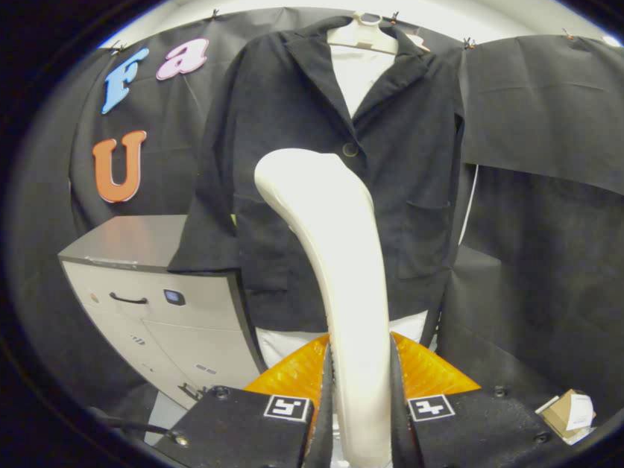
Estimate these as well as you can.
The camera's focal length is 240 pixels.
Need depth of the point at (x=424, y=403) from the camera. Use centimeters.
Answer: The point at (x=424, y=403) sits about 5.5 centimeters away.
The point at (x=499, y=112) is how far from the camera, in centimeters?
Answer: Looks like 53.5 centimeters.
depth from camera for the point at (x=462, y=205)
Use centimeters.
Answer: Roughly 88.0 centimeters from the viewpoint.
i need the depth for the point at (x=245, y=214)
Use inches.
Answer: Somewhere near 13.1 inches.
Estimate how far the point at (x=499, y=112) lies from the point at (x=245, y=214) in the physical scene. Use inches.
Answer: Just about 34.6 inches.
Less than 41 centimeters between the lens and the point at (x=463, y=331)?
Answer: No
